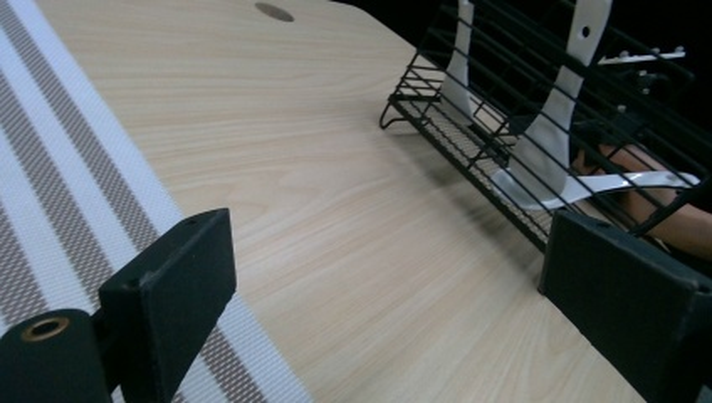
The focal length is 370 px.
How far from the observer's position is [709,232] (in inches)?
14.19

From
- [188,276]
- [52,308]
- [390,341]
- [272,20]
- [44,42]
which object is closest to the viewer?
[188,276]

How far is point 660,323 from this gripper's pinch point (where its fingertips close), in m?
0.068

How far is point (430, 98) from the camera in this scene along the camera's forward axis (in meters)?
0.356

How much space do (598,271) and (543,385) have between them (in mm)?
152

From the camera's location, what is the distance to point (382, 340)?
176 millimetres

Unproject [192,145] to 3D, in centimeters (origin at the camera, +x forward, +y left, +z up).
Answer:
(22.0, 9.9, 3.4)

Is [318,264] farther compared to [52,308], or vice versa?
[318,264]

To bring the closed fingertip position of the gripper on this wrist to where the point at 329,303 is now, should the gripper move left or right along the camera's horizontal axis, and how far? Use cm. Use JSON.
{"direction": "left", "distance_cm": 2.2}

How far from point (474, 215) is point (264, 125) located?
0.179 metres

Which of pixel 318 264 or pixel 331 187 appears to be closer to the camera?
pixel 318 264

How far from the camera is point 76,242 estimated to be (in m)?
0.149

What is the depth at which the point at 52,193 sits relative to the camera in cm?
16.0

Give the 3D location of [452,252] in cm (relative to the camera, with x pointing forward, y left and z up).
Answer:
(24.9, -6.6, -3.5)

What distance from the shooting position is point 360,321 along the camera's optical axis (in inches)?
7.04

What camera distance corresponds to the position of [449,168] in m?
0.337

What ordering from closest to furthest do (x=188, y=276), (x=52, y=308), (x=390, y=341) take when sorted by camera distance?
1. (x=188, y=276)
2. (x=52, y=308)
3. (x=390, y=341)

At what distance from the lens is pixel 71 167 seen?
17.4cm

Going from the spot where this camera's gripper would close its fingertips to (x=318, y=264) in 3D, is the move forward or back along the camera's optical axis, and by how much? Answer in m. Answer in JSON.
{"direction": "forward", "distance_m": 0.081}

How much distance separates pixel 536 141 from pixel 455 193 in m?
0.086

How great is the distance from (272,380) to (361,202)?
13.1cm

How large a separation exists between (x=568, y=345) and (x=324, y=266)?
164mm

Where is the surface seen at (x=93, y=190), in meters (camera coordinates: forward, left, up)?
(0.169, 0.123, 0.005)

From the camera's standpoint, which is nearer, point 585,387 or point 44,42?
point 585,387

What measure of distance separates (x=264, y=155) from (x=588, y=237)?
0.653ft

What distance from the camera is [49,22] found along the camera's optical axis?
24.9cm

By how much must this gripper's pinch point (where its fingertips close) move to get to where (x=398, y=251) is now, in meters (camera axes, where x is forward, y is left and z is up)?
(0.114, -0.017, -0.023)
